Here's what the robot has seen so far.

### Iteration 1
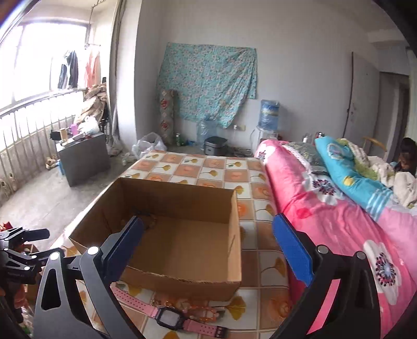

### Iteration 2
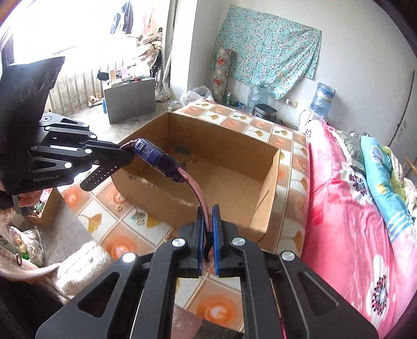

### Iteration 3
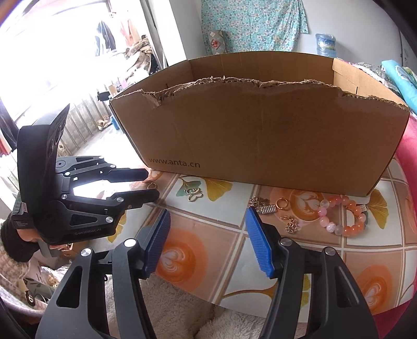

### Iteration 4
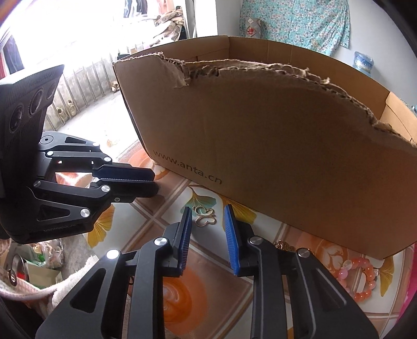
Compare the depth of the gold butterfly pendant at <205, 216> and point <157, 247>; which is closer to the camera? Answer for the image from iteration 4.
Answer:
Point <157, 247> is in front.
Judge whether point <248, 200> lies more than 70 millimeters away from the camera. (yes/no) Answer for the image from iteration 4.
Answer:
Yes
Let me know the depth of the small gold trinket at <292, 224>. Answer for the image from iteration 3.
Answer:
It's about 126 millimeters away.
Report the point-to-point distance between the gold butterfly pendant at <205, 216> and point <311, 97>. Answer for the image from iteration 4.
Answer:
Approximately 115 millimeters.
